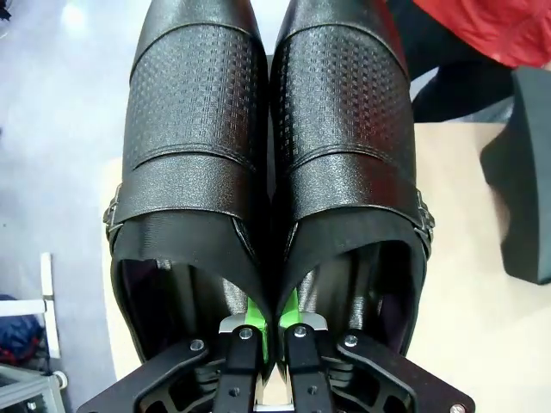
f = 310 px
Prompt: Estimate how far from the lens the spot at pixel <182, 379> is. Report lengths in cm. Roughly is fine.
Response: 9 cm

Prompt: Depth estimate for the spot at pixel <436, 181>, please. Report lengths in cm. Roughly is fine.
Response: 35 cm

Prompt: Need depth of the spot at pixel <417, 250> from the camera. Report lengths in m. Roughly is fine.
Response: 0.11 m

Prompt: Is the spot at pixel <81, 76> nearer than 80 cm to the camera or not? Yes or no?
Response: no

